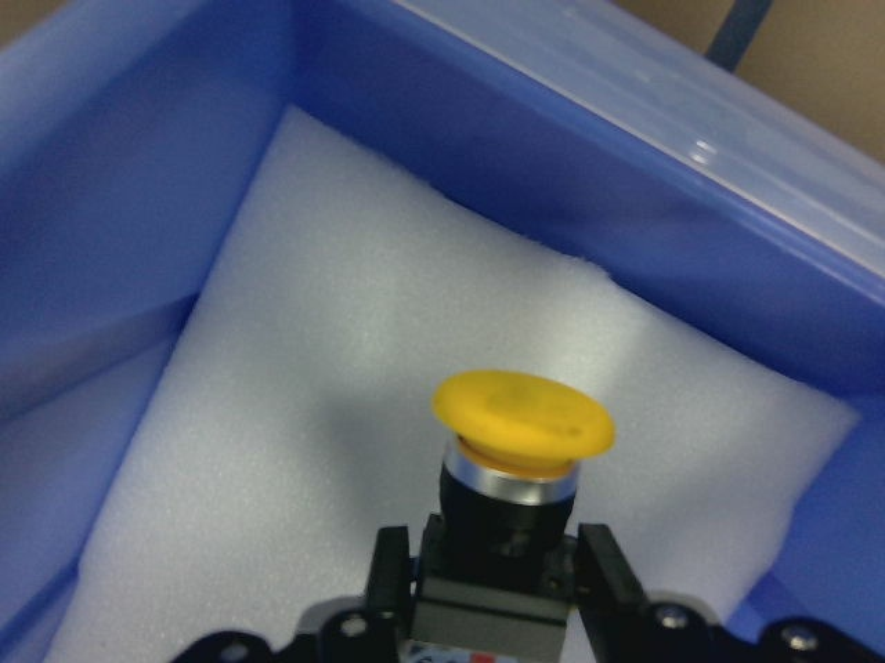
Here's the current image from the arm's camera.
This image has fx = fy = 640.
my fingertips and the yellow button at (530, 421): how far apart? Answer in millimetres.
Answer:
Roughly 47 millimetres.
